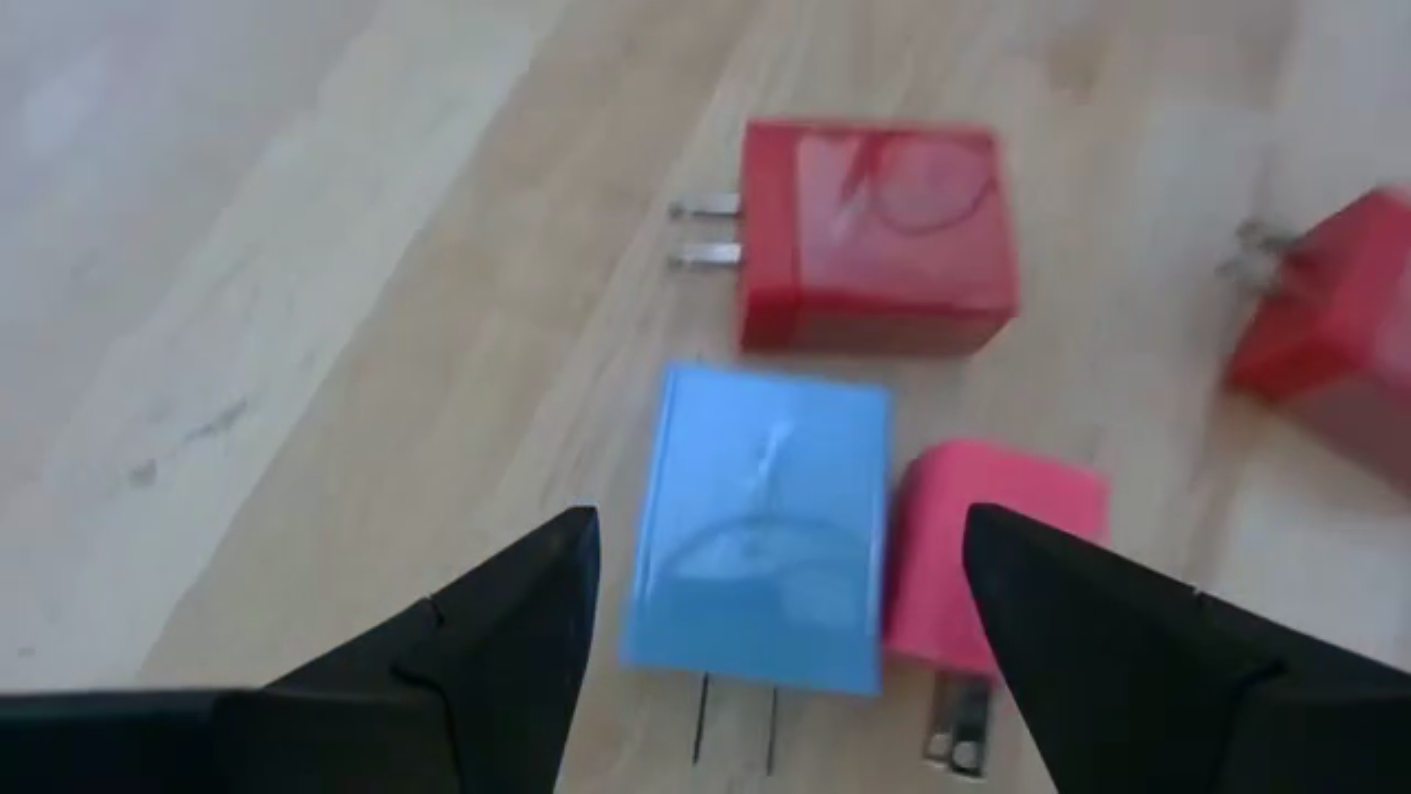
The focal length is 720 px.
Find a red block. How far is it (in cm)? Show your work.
Pixel: (874, 234)
Endpoints: (742, 235), (1011, 239)
Apparent size = sqrt((1011 - 742)^2 + (239 - 235)^2) = 269 px
Actual size ≈ 6.0 cm
Distance from the camera = focal length * actual size / apparent size = 720 * 6.0 / 269 = 16.1 cm
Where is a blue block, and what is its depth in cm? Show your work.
Pixel: (761, 532)
Endpoints: (748, 677), (786, 377)
Apparent size = sqrt((786 - 748)^2 + (677 - 377)^2) = 302 px
Actual size ≈ 5.6 cm
Distance from the camera = focal length * actual size / apparent size = 720 * 5.6 / 302 = 13.4 cm
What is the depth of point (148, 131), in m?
0.182
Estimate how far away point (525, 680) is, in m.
0.076
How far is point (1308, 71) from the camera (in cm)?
20.4
